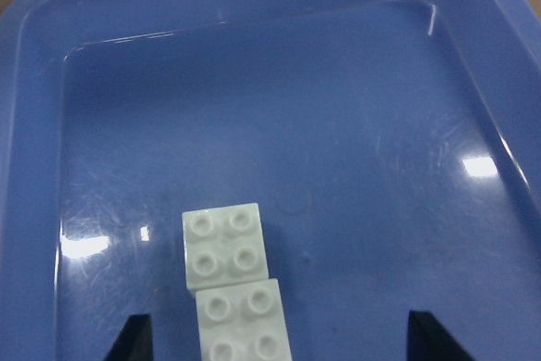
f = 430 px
Right or left: which way to slide the gripper toward the tray near (349, 89)?
right

In image space from the wrist cam, does the gripper go up or down toward the tray near (349, 89)?
up

